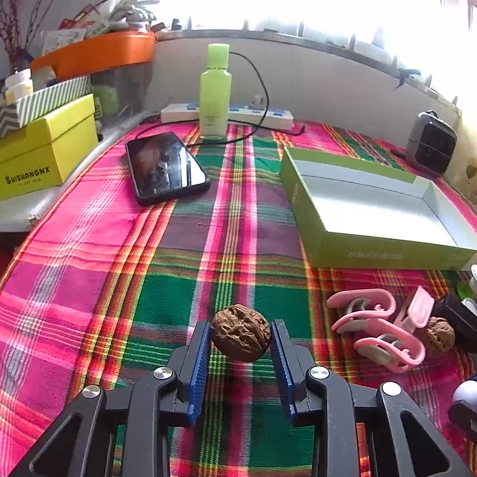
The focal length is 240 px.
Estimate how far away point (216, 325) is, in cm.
11.3
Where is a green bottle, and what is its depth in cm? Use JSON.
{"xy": [214, 92], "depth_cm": 27.6}
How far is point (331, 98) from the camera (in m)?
0.49
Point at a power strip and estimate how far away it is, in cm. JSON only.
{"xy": [259, 113], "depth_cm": 39.0}
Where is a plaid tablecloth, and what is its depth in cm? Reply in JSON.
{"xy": [90, 273], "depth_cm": 15.5}
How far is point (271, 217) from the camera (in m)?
0.21
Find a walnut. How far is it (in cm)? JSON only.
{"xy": [240, 338], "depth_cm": 10.6}
